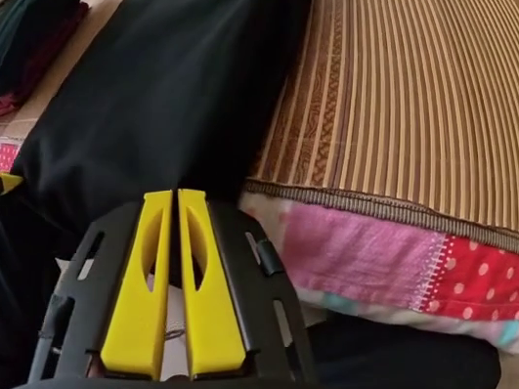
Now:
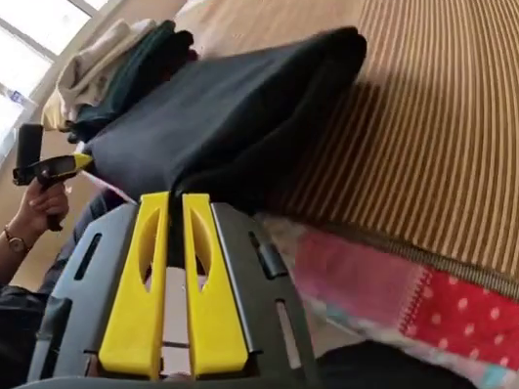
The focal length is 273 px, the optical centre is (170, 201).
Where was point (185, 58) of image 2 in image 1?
[76, 11]
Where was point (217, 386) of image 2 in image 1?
on the gripper
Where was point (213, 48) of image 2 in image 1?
out of view
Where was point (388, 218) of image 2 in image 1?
[391, 181]
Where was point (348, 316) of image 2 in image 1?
[353, 302]
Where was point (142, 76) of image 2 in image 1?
[24, 31]
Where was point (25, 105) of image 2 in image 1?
out of view
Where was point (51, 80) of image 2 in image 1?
out of view
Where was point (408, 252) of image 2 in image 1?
[422, 219]
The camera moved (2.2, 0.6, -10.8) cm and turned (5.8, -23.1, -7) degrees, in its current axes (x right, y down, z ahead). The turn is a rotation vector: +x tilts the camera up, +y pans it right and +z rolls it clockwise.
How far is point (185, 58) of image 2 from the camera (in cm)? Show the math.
Match in image 1: (76, 11)
Lens distortion: too large to triangulate
Estimated depth ~ 72.0 cm
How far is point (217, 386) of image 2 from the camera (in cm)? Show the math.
Match in image 1: it moves with the camera, so can't triangulate
Estimated depth ~ 4.8 cm
